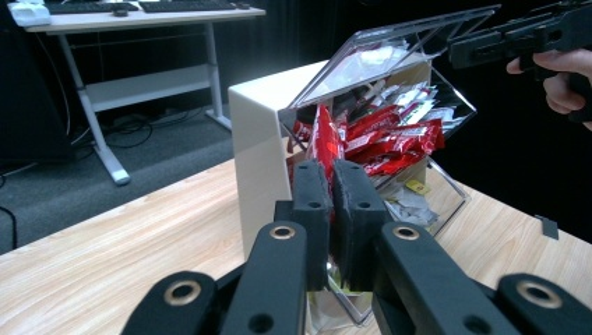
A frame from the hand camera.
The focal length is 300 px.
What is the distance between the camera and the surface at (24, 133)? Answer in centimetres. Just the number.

134

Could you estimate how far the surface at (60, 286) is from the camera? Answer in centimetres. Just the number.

37

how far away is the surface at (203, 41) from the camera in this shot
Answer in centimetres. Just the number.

206

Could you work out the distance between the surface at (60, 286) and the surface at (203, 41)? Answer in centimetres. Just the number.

200

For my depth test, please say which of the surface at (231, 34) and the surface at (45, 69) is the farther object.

surface at (231, 34)

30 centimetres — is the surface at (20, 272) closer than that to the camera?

Nope.

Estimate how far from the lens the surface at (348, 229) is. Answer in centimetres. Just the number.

8

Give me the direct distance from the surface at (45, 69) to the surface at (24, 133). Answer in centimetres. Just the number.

41

